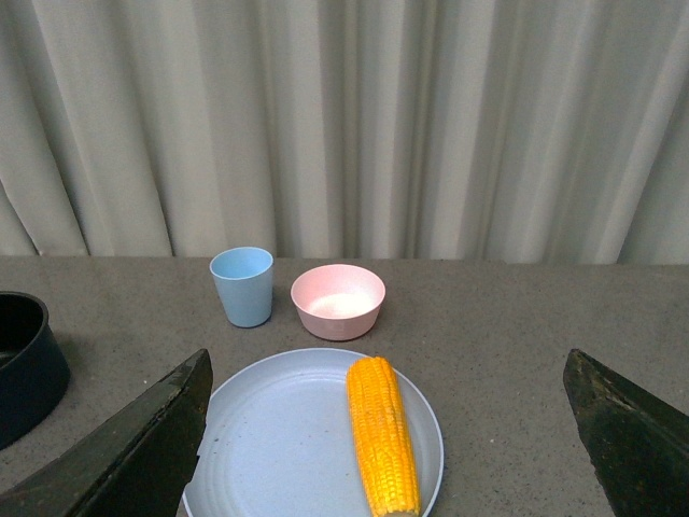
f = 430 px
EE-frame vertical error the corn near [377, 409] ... 22.2 cm down
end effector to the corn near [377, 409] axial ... 17.9 cm
